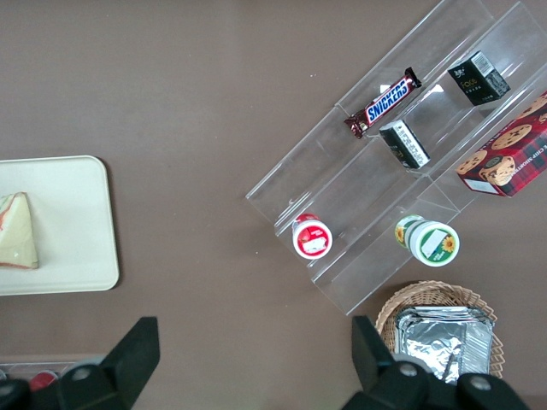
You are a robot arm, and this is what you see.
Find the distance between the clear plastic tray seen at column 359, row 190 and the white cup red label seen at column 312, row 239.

~230 mm.

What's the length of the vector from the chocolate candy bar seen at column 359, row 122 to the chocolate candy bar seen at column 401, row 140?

~102 mm.

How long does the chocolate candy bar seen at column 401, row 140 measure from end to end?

~68 mm.

